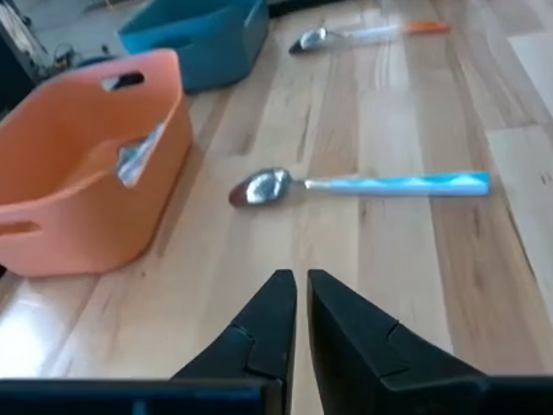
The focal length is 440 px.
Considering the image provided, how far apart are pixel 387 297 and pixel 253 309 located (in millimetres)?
166

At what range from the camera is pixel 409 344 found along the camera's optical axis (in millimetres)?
67

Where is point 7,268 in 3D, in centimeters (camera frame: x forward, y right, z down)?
(33.3, -21.3, 4.8)

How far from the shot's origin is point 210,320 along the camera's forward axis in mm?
249

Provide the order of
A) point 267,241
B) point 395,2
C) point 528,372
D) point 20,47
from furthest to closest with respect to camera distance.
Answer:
1. point 20,47
2. point 395,2
3. point 267,241
4. point 528,372

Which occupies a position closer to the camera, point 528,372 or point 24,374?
point 528,372

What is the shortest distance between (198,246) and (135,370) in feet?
0.301

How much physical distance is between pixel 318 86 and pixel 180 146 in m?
0.151

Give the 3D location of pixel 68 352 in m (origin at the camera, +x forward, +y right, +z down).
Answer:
(0.257, -0.126, 0.088)

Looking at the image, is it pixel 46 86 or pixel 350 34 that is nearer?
pixel 46 86

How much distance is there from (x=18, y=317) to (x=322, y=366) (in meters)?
0.280

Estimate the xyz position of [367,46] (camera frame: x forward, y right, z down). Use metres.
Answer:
(0.466, 0.096, -0.171)

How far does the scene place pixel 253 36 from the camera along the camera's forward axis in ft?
1.654

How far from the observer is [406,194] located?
0.285 m

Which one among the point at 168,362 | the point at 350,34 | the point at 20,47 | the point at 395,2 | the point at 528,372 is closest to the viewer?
the point at 528,372

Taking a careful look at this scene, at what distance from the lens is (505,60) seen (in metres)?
0.374

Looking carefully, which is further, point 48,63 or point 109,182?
point 48,63

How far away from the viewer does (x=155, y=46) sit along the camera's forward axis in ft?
1.472

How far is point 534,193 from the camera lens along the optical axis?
25.8 cm

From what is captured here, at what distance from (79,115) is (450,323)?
376 mm

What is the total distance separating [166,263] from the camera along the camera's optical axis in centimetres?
29.4

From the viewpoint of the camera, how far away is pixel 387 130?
13.49 inches

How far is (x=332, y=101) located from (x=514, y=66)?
151 millimetres
